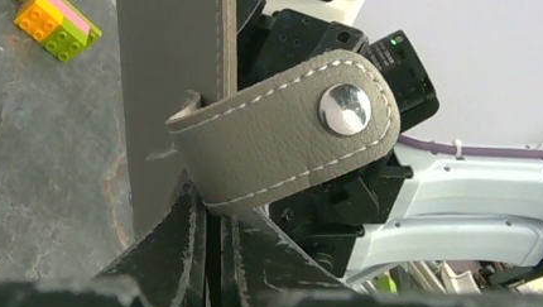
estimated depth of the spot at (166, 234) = 9.6 cm.
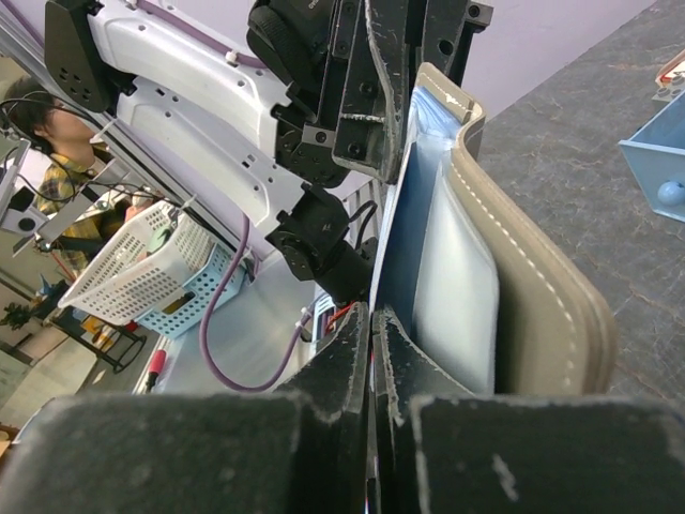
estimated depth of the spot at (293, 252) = 50.9 cm.
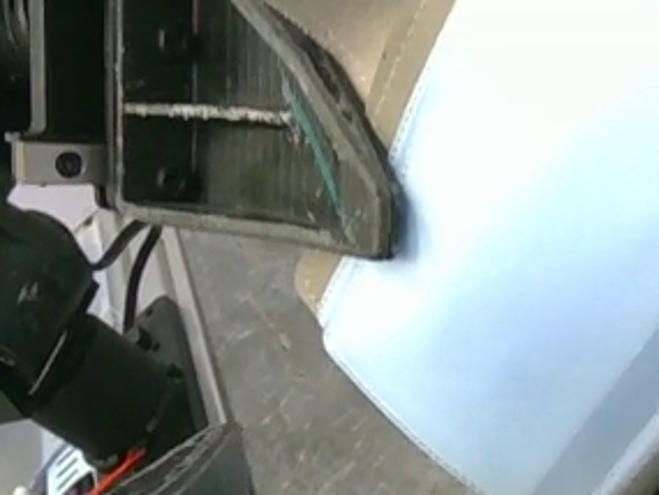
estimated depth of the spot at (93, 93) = 24.3 cm.
